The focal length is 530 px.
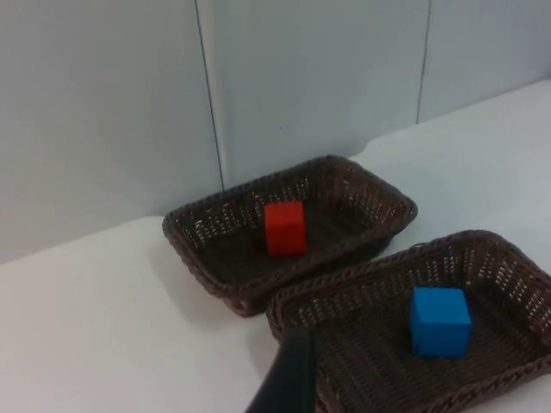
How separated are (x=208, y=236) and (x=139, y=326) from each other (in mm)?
151

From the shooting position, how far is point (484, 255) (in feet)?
2.028

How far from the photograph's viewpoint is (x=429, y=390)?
516 mm

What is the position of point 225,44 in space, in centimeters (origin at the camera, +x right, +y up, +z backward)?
(-7.2, 23.6, -72.8)

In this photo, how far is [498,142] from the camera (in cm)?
93.5

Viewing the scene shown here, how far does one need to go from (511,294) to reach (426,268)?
0.310 ft

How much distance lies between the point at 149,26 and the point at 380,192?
36.6cm

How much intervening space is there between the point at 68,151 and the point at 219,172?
0.742ft

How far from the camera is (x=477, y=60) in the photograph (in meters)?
0.994

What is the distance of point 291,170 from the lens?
0.754 m

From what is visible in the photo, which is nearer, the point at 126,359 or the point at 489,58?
the point at 126,359

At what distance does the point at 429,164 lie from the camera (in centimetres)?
88.4

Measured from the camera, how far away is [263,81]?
0.787 meters

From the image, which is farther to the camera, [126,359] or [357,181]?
[357,181]

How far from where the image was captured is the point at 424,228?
2.447 feet

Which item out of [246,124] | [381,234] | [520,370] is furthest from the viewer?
[246,124]

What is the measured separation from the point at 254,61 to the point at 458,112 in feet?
1.558

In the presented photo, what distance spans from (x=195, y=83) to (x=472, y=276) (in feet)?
1.452

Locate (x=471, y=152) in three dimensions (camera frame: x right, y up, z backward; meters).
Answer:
(0.329, 0.108, -0.909)

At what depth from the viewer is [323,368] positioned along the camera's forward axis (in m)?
0.542

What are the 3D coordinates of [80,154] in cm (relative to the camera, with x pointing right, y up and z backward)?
(-26.3, 8.2, -70.6)

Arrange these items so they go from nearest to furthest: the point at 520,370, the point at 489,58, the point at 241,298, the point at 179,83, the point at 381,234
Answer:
the point at 520,370 → the point at 241,298 → the point at 381,234 → the point at 179,83 → the point at 489,58

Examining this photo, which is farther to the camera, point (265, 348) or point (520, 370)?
point (265, 348)
